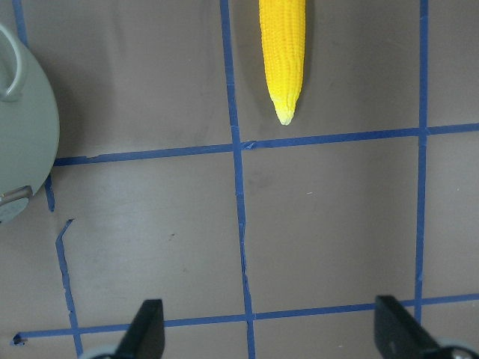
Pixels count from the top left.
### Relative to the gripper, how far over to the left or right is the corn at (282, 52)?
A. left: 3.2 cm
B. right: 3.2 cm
B. right: 3.2 cm

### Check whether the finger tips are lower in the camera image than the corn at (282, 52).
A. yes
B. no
A. yes

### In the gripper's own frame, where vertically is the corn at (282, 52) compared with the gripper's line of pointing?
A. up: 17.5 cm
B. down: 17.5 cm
A. up: 17.5 cm

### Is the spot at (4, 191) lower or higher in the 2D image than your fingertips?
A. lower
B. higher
B. higher

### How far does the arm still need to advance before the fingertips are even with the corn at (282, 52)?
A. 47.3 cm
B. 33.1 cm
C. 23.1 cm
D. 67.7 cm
C. 23.1 cm

